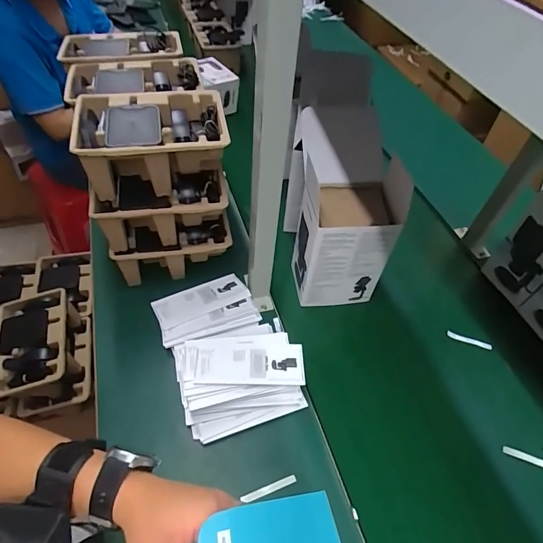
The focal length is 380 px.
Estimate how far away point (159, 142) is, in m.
0.566
